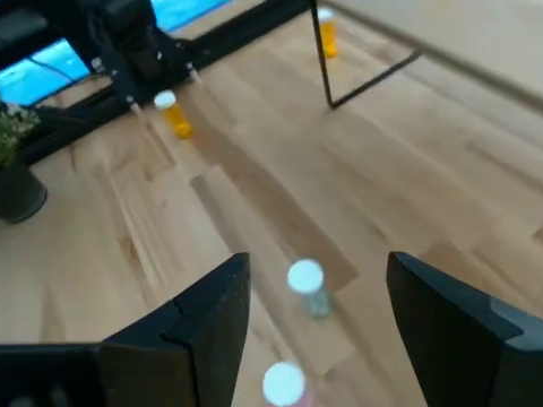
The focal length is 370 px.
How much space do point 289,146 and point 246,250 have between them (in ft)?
0.48

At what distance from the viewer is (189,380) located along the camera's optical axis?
0.06 m

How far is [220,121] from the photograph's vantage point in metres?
0.51

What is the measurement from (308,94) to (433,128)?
176mm

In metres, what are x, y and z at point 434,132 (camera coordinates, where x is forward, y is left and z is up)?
(0.401, -0.184, 0.079)

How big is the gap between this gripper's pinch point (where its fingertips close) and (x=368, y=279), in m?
0.23

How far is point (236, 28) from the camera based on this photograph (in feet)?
2.08

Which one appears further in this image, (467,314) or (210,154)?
(210,154)

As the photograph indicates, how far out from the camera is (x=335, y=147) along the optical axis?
42.7 centimetres

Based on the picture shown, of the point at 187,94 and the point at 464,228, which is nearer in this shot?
the point at 464,228

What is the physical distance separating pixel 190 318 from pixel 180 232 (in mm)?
357

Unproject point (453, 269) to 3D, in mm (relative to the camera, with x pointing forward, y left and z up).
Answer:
(306, -156, -57)

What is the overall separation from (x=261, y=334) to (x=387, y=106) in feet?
1.00

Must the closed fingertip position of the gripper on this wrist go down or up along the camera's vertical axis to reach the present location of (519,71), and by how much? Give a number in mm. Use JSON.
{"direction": "up", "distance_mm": 101}

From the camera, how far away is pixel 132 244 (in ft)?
1.38

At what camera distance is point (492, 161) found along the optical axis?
0.36m

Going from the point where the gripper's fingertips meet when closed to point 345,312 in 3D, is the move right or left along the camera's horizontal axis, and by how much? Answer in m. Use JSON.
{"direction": "right", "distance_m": 0.047}

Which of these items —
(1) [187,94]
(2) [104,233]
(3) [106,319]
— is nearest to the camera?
(3) [106,319]

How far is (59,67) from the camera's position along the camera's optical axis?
0.77 metres

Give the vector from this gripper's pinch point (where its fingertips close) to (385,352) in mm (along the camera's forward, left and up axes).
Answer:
(175, -73, -99)

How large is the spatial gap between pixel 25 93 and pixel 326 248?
70.0cm

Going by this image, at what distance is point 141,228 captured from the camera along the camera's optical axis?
17.04 inches

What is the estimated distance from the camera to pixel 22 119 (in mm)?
436

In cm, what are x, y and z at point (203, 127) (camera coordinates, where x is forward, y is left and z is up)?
(51.8, 9.5, 10.7)

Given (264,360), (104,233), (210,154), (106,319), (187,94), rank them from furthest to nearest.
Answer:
(187,94) → (210,154) → (104,233) → (106,319) → (264,360)

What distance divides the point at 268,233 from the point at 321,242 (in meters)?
0.06

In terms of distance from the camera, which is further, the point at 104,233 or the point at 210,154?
the point at 210,154
